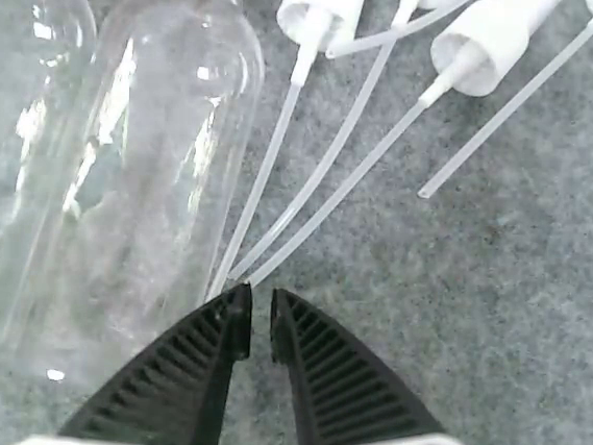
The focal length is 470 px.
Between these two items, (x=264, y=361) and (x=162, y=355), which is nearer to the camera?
(x=162, y=355)

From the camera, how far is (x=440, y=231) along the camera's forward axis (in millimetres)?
144

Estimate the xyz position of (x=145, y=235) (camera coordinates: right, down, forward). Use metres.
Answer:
(-0.044, 0.004, 0.136)

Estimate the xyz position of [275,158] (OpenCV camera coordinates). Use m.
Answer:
(-0.006, -0.019, 0.142)

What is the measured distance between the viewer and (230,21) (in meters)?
0.145

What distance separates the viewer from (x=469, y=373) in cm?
14.0

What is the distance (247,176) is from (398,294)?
0.188ft

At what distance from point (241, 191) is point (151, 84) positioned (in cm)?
4.2

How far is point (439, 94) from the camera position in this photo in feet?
0.471

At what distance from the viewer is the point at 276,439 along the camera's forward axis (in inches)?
5.26

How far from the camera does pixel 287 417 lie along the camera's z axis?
0.134 m

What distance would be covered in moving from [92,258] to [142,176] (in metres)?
0.027

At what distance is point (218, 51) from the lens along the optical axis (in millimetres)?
144

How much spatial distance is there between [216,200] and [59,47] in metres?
0.065

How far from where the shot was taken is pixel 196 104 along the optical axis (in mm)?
141

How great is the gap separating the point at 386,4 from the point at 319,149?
5.2cm

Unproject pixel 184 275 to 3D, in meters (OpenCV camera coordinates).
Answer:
(-0.032, 0.015, 0.136)

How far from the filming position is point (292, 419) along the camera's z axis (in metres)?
0.133

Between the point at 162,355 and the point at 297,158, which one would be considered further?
the point at 297,158

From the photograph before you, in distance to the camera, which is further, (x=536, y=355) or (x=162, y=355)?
(x=536, y=355)
